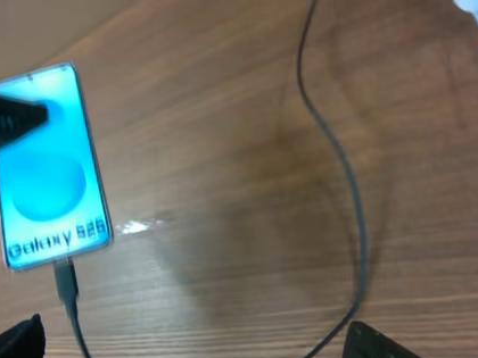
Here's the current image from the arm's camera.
Q1. What's the camera depth reading for the phone @ (54, 209)?
a: 14.8 cm
b: 23.8 cm
c: 61.5 cm
d: 38.2 cm
A1. b

Q2. Which way is the phone @ (54, 209), left or right of the gripper jaws?
a: left
b: right
A2. a

